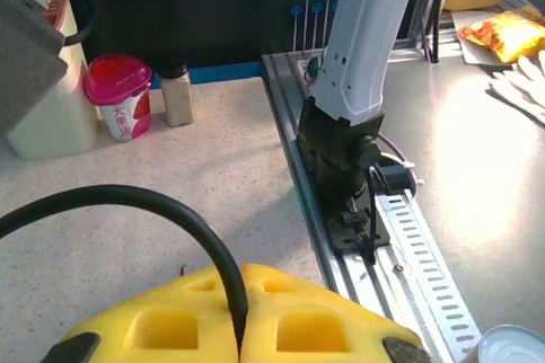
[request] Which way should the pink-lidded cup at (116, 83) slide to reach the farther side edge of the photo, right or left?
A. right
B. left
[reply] A
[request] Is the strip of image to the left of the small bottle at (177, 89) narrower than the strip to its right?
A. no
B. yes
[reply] B
